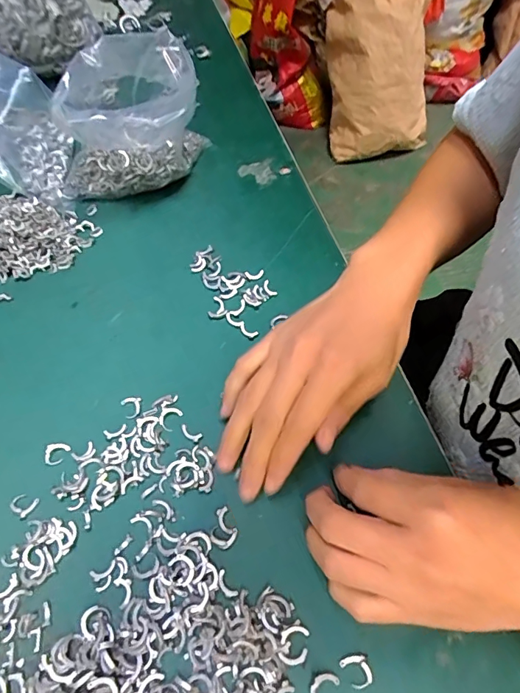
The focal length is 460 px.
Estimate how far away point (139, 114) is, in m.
0.336
